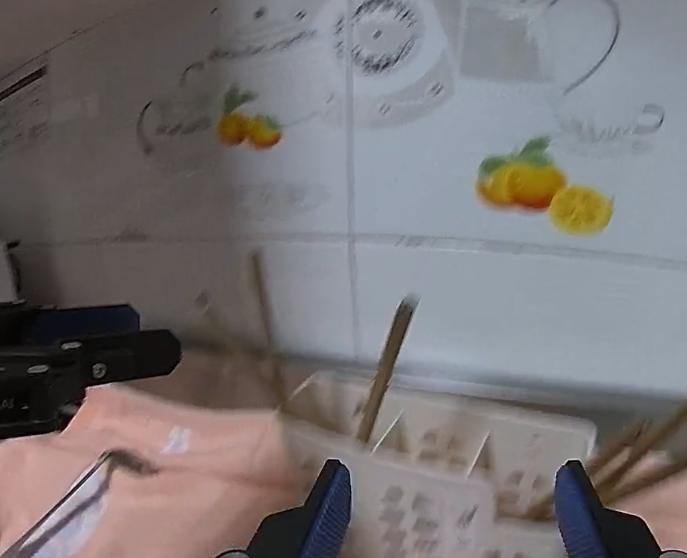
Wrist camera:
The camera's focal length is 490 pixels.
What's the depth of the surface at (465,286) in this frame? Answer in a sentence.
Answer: From where the picture was taken, the surface at (465,286) is about 37.0 centimeters away.
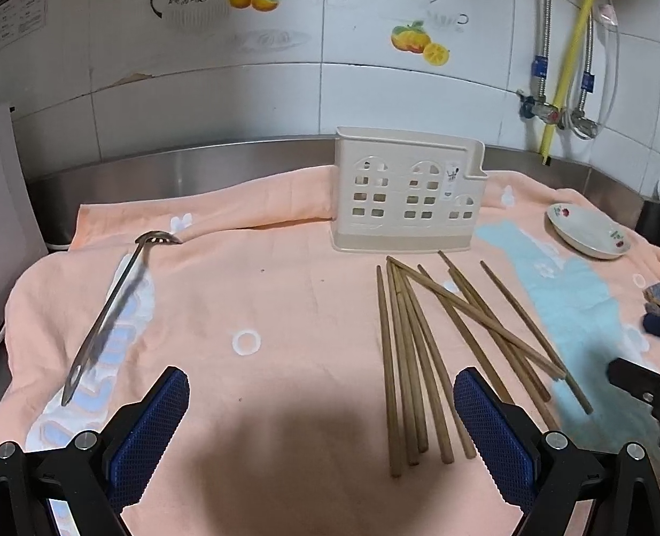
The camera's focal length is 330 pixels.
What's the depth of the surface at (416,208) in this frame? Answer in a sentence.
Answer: From where the picture was taken, the surface at (416,208) is about 37.5 centimeters away.
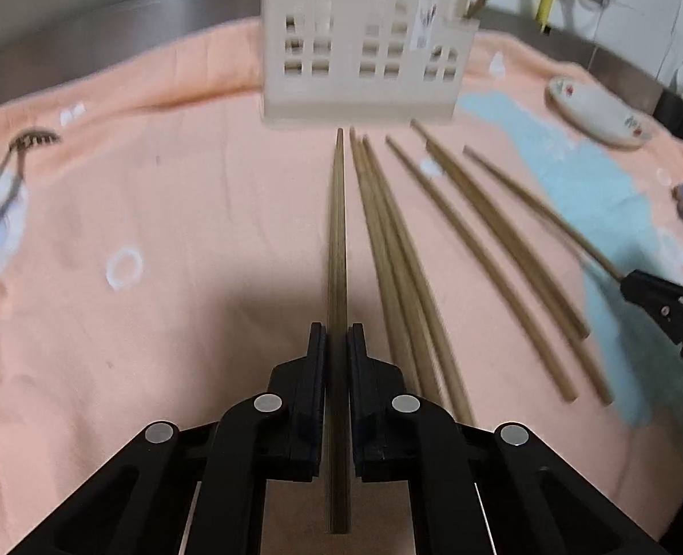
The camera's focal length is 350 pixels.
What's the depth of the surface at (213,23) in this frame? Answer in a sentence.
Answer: From where the picture was taken, the surface at (213,23) is about 26.5 centimeters away.
